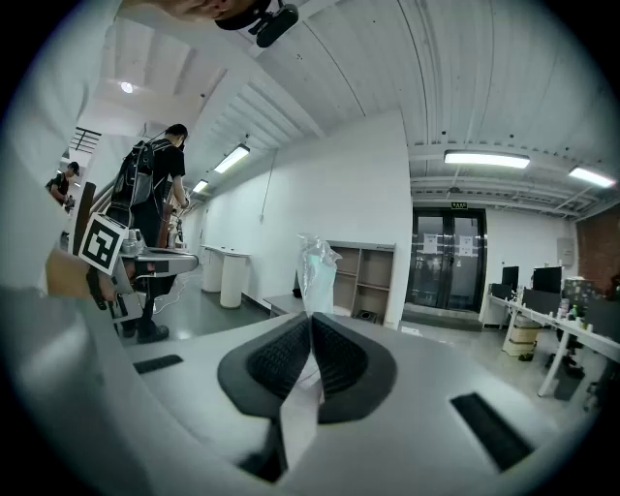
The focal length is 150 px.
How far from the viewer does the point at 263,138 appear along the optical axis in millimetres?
2167

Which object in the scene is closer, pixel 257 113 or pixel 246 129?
pixel 257 113

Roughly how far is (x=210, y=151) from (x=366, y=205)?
337.7cm

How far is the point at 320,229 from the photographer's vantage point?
156.2 cm

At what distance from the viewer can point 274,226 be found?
2017mm

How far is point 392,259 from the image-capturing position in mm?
1091

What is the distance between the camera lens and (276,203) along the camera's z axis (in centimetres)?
208.0

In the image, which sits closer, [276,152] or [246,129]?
[246,129]

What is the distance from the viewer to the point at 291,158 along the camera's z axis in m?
2.09

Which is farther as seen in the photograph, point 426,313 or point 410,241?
point 426,313

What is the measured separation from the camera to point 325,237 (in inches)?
59.41

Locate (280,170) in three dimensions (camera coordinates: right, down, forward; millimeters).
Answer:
(-511, -1170, 2182)

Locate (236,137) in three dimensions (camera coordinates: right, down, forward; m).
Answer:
(-1.357, -1.905, 2.126)

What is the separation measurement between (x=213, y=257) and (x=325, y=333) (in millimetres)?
2560

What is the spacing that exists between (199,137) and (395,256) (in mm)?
3457

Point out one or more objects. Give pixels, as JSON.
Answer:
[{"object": "bag", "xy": [315, 274]}]

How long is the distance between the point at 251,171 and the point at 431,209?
4.52m

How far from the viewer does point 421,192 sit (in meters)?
2.97
